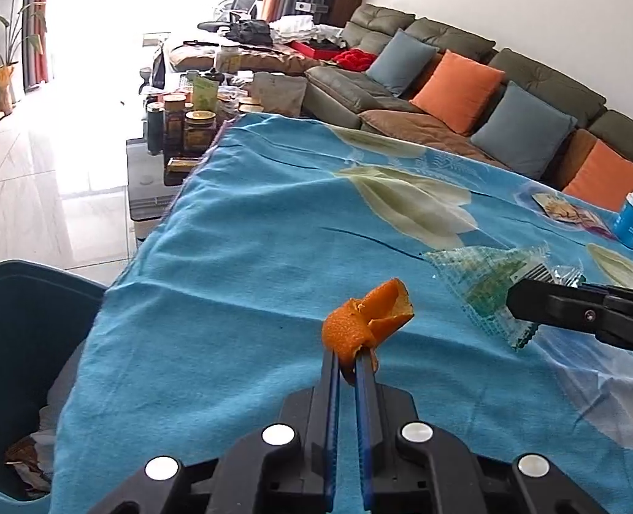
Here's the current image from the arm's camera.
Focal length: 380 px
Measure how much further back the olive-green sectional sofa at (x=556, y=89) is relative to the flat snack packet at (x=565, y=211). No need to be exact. 102 cm
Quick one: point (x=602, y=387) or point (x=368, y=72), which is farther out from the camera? Point (x=368, y=72)
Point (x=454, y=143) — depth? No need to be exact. 156 cm
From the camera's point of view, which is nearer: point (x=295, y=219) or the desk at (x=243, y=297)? The desk at (x=243, y=297)
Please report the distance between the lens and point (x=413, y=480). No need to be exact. 7 cm
